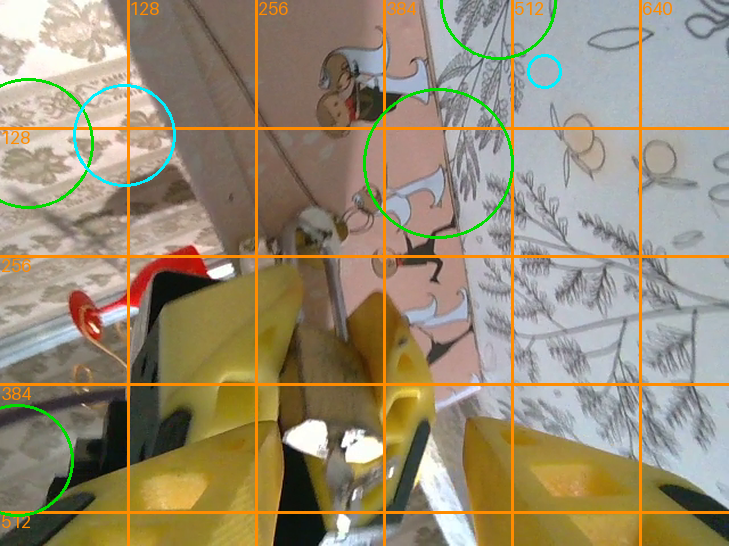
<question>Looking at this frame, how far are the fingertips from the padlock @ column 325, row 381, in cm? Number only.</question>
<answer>1.7</answer>
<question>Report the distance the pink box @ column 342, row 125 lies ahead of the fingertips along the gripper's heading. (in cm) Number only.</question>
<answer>7.7</answer>
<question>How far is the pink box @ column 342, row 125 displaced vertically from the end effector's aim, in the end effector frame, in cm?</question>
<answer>up by 5.4</answer>
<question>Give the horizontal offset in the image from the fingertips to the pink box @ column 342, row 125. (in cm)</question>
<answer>left by 0.9</answer>
